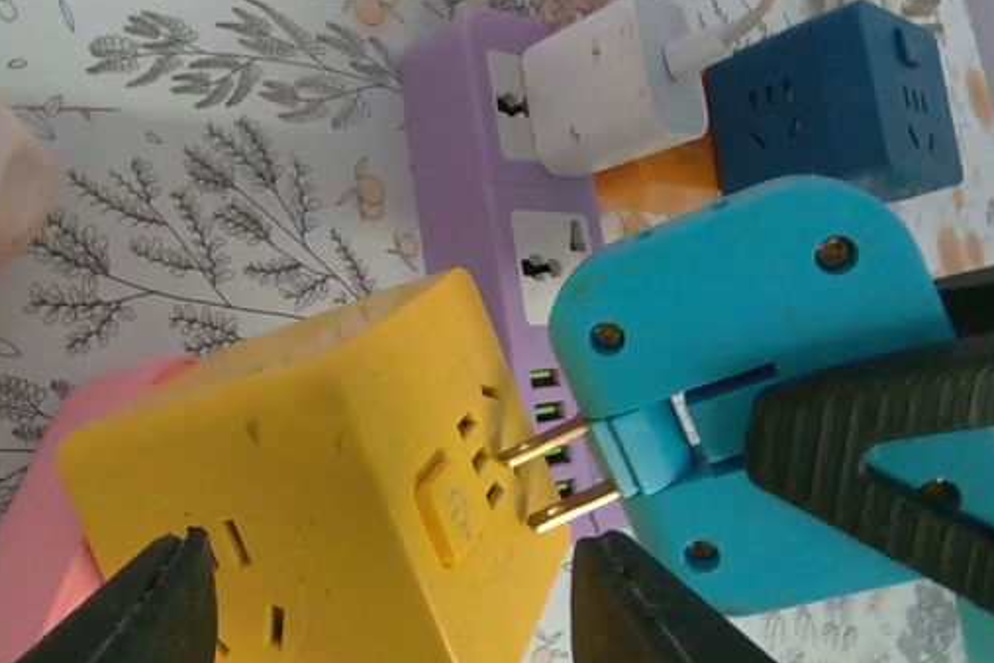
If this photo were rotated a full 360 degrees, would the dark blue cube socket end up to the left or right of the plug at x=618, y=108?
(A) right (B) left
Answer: (A) right
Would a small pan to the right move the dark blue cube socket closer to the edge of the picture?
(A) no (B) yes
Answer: (A) no
